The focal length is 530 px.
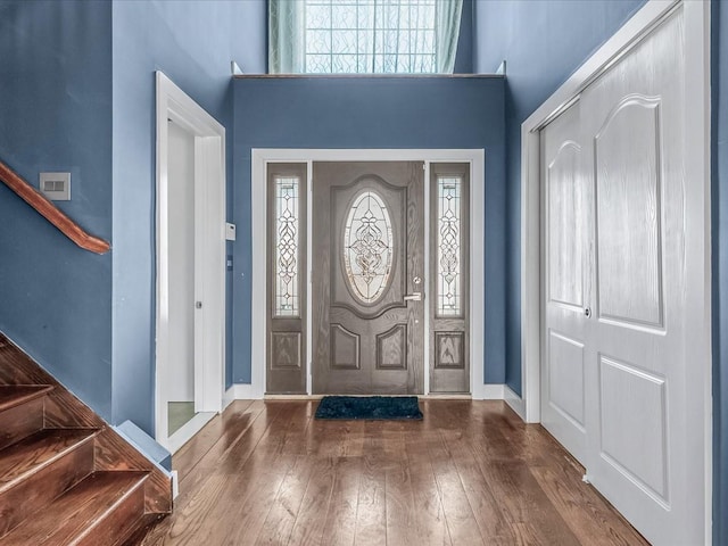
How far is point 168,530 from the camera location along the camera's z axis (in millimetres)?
2184

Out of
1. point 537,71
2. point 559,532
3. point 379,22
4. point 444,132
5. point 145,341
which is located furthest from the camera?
point 379,22

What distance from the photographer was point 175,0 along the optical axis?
3066 mm

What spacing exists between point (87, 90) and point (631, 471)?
2.87 m

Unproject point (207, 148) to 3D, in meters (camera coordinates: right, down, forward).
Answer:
(-1.17, -0.93, 3.95)

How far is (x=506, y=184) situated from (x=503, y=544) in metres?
2.89

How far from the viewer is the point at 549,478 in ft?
8.89

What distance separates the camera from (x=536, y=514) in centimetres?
231

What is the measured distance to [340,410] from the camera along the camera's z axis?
395cm

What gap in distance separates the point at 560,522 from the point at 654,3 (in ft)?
6.80

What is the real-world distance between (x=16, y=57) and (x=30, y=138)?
1.15 feet

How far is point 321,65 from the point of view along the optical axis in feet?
17.3

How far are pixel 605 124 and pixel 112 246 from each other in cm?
231

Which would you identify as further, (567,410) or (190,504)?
(567,410)

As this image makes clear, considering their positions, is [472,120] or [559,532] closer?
[559,532]

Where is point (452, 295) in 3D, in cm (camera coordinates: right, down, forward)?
(73, 18, 439)

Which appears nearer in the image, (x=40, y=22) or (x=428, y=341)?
(x=40, y=22)

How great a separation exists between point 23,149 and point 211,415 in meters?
2.20

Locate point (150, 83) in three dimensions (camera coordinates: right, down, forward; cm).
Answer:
(-110, -98, 274)

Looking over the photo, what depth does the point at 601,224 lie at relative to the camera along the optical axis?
2527 mm

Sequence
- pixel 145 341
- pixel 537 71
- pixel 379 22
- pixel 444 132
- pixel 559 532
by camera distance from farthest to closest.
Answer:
pixel 379 22
pixel 444 132
pixel 537 71
pixel 145 341
pixel 559 532

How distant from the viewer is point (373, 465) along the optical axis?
2.88 meters

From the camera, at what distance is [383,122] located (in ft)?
14.2
